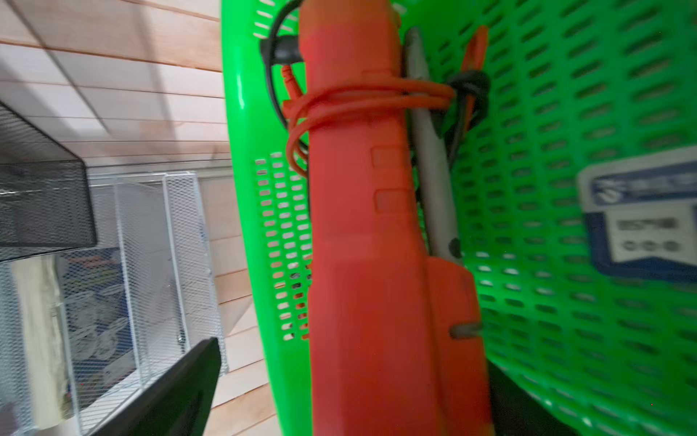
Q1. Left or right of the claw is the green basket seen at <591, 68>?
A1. Right.

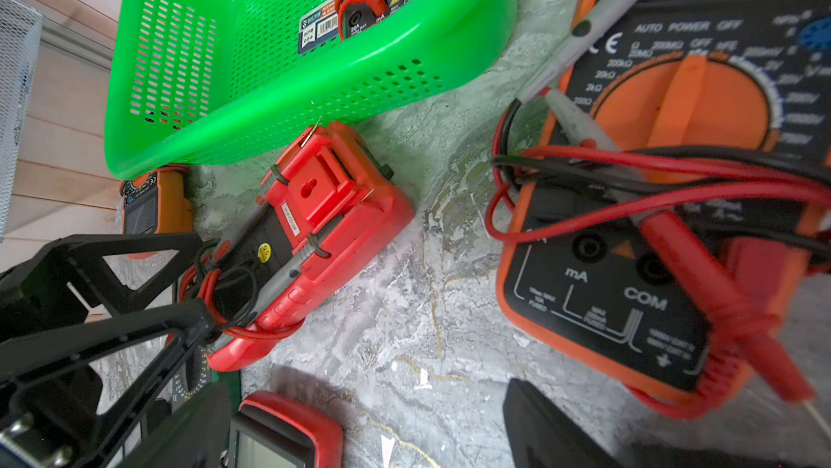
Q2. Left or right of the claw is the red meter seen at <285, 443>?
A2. Left.

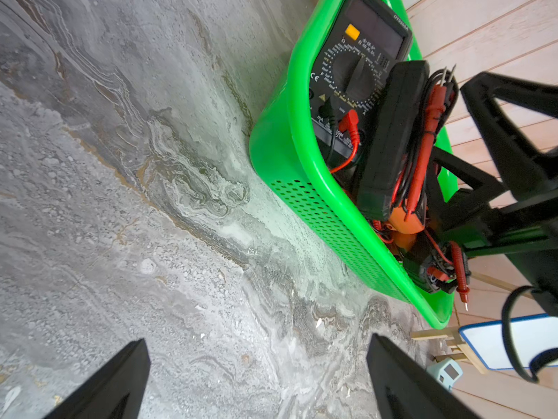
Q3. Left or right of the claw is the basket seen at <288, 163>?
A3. Right.

